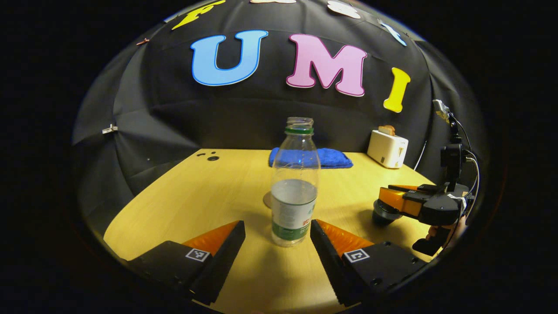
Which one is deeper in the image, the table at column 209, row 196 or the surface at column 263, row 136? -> the surface at column 263, row 136
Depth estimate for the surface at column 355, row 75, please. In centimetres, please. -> approx. 45.6 cm
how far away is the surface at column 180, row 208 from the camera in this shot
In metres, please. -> approx. 0.265 m
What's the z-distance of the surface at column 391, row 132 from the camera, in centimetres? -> approx. 54.6 cm
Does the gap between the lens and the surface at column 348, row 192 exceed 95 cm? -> no
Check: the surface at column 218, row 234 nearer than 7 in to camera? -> yes
